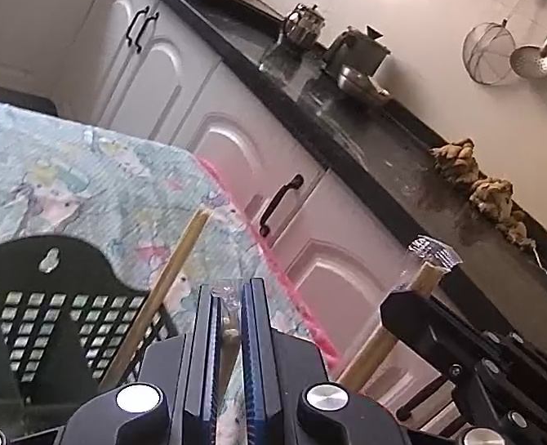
> How far away does pixel (x=158, y=73) sit from the point where this was shot?
around 119.8 cm
> How far is pixel (x=88, y=308) from where the picture was taken?
around 31.4 cm
> How far off is pixel (x=238, y=30) from whoever took this picture?
around 114.1 cm
> When you look at this picture and think about how far things are from the camera, which would you say is nearer, pixel (x=127, y=8) or pixel (x=187, y=76)?
pixel (x=187, y=76)
> Estimate the camera's range to pixel (x=52, y=260).
around 27.2 cm
